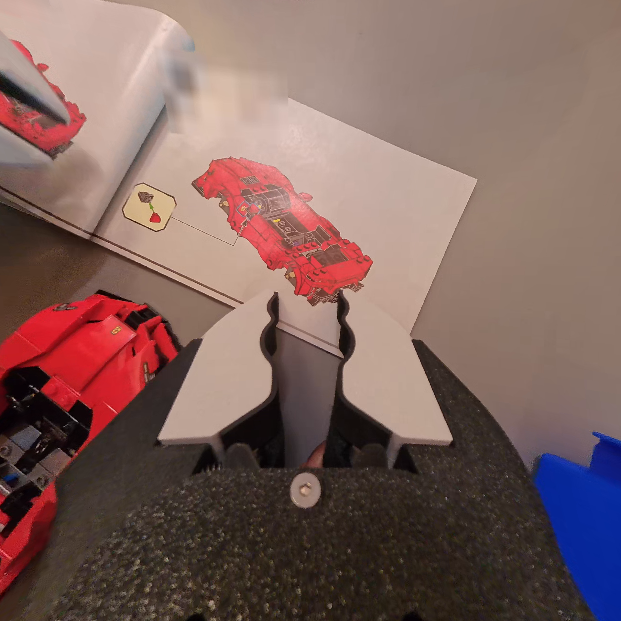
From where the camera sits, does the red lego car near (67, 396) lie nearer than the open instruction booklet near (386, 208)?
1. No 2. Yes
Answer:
2. Yes
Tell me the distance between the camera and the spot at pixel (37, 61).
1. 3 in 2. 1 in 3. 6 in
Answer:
3. 6 in
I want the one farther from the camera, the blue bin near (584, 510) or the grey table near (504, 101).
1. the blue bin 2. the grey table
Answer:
2. the grey table
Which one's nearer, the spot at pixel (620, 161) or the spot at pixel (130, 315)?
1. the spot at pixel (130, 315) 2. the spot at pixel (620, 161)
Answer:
1. the spot at pixel (130, 315)
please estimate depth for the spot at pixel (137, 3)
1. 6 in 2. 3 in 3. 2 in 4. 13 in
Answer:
1. 6 in
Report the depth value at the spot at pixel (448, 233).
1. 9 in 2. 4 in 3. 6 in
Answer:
3. 6 in
